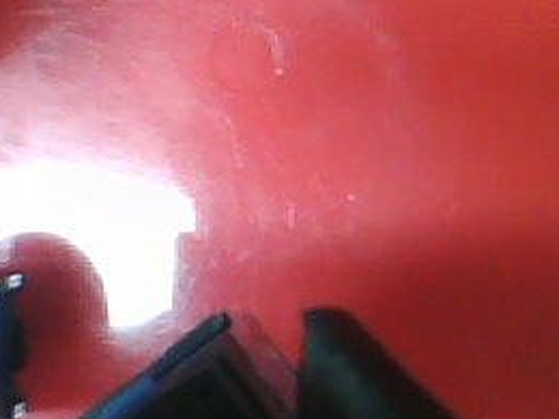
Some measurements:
estimated depth of the point at 74,377: 221 mm.
the point at 246,411 camera range: 156 mm.
depth to the point at 97,76: 220 mm.
